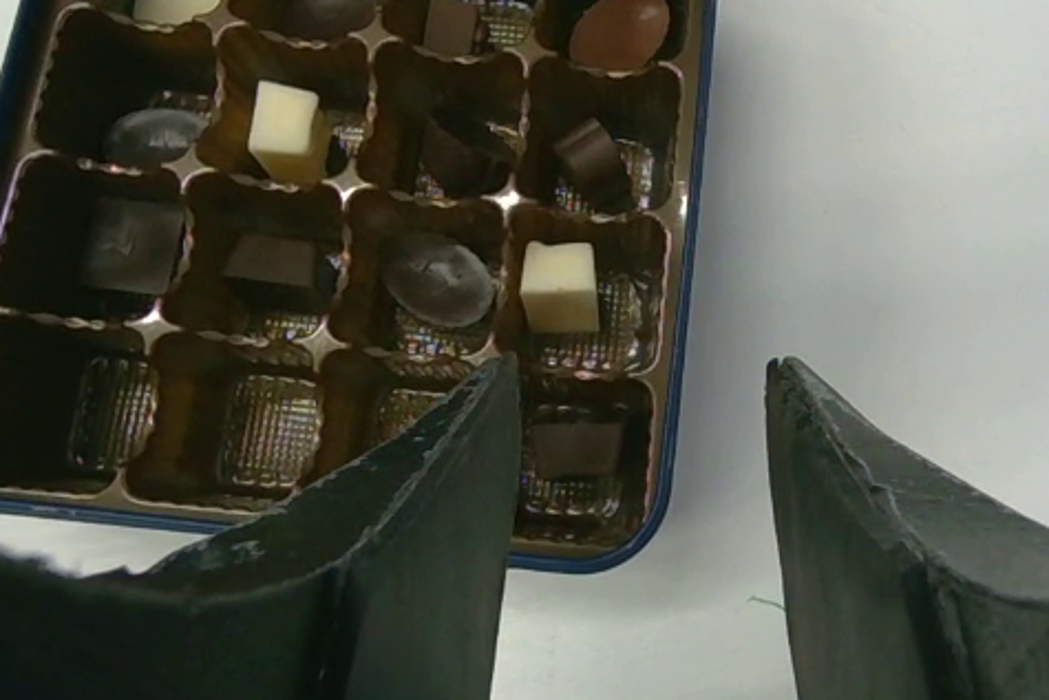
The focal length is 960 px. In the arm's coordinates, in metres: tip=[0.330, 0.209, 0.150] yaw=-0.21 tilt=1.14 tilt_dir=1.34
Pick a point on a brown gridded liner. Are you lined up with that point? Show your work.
Brown gridded liner: at (164, 407)
Going straight down, the gripper lands at: (619, 432)
Error right in the picture ≈ -0.119 m
Error up in the picture ≈ 0.004 m
Picture right, in the arm's axes = (cos(yaw), sin(yaw)) = (cos(-0.21), sin(-0.21)) = (0.978, -0.208)
Picture up, in the arm's axes = (-sin(yaw), cos(yaw)) = (0.208, 0.978)
Move = error right × picture right + error up × picture up = -0.119 × (0.978, -0.208) + 0.004 × (0.208, 0.978) = (-0.116, 0.029) m
Goal = tip + move = (0.330, 0.209) + (-0.116, 0.029) = (0.214, 0.238) m
Length of the move = √((-0.116)² + 0.029²) = 0.120 m
Lined up (within 0.02 m)? 0.120 ≥ 0.02, so no
